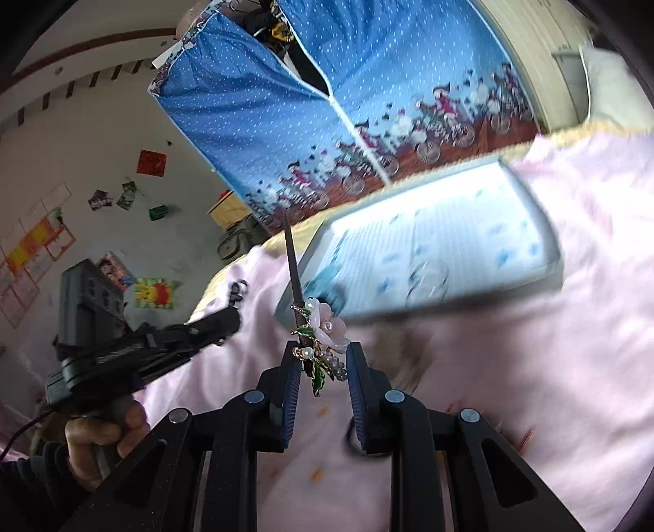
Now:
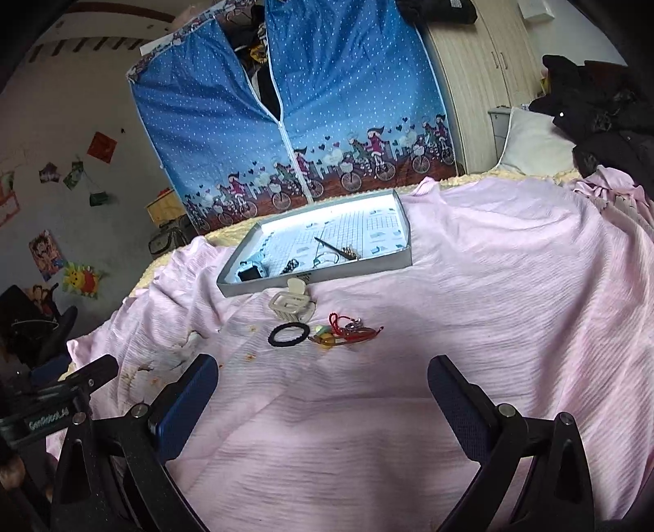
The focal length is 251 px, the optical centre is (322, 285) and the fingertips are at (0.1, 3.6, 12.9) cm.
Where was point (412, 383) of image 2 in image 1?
out of view
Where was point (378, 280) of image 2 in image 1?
[520, 324]
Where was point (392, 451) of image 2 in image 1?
out of view
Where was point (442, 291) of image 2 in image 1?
[614, 350]
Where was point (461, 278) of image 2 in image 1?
[635, 320]
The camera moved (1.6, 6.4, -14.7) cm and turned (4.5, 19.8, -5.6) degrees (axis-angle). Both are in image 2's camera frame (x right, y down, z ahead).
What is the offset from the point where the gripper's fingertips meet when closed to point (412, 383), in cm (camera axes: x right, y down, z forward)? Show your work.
In image 1: out of view, so can't triangulate
Estimated depth ≈ 19.6 cm
Right of the camera ≈ 7.7 cm
Down from the camera ≈ 8.5 cm
Offset = (right, down, depth) − fingertips = (7.7, 8.5, 19.6) − (0.1, 3.6, 12.9) = (7.6, 4.9, 6.7) cm
Would the fingertips close on that exact spot? no
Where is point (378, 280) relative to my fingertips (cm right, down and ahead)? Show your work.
In image 1: (520, 324)
Lens distortion: too large to triangulate
Estimated depth ≈ 33.7 cm
Right of the camera = (x − centre x) × depth / focal length = (378 − 322) × 33.7 / 251 = 7.5 cm
Down from the camera = (y − centre y) × depth / focal length = (280 − 285) × 33.7 / 251 = -0.7 cm
Offset = (right, down, depth) − fingertips = (7.5, -0.7, 33.7) − (0.1, 3.6, 12.9) = (7.4, -4.3, 20.8) cm
Would the fingertips close on that exact spot? no
